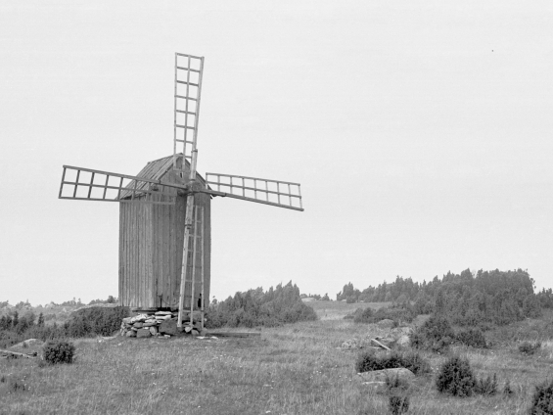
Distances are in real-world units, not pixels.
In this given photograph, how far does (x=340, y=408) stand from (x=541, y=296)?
28.7 metres

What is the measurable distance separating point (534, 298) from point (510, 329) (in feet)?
27.5

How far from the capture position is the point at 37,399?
13.9m

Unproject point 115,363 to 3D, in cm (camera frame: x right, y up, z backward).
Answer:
(-400, -389, -1805)

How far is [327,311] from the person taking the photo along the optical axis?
43.5 metres

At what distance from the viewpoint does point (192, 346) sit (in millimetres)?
21878

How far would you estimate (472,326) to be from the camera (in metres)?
30.5

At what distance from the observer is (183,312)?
25.2 m

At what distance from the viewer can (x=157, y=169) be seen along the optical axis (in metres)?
26.5

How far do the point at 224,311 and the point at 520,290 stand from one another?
52.6 ft

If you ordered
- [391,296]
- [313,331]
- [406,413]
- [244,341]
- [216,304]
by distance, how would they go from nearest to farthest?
[406,413] < [244,341] < [313,331] < [216,304] < [391,296]

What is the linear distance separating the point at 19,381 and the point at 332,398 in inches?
270

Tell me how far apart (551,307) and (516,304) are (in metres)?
4.07

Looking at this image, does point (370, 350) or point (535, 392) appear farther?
point (370, 350)

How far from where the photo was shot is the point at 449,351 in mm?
21372

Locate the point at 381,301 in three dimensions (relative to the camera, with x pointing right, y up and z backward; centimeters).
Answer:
(736, -664, -5118)

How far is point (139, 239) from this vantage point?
25462 mm

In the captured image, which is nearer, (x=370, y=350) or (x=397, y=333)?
(x=370, y=350)

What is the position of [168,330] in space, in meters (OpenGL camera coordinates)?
(-3.68, -4.19, -24.77)

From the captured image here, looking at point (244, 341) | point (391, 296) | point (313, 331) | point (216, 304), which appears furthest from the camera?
point (391, 296)

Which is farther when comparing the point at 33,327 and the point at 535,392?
the point at 33,327

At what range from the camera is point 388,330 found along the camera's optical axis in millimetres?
29413

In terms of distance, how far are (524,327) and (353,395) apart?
1935 cm
